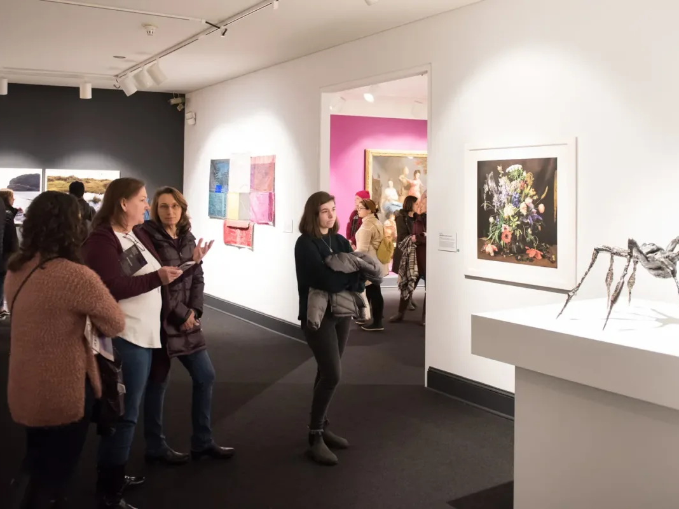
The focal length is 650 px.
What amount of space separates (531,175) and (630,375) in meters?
2.25

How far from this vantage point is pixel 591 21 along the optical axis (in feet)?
13.0

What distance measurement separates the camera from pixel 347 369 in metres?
5.85

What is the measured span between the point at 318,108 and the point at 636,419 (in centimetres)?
483

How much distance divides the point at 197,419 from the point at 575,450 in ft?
6.50

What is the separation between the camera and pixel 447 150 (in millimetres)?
5011

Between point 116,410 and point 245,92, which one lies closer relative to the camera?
point 116,410

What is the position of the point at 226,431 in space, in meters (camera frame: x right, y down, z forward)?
(-0.73, 1.14, 4.21)

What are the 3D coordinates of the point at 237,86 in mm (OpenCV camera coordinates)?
(-1314, -2169, 8406)

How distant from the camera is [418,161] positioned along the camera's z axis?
1086 centimetres

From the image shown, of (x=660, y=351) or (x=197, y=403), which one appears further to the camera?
(x=197, y=403)

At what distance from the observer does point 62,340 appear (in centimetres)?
232

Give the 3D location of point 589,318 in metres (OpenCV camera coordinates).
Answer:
(1.12, 0.29, 2.96)

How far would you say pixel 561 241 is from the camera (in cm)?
420

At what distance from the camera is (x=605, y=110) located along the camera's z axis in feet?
12.9

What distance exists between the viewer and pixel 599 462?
2617mm

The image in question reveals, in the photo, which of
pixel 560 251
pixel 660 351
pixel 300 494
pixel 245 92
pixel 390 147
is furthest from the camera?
pixel 390 147

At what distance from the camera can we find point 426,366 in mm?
5326

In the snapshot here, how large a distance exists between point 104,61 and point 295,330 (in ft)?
12.7

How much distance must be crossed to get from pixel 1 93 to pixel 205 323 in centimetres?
388

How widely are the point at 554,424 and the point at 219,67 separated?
20.5 ft

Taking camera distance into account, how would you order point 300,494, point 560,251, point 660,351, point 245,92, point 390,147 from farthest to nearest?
point 390,147
point 245,92
point 560,251
point 300,494
point 660,351

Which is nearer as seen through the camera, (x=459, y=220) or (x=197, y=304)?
(x=197, y=304)
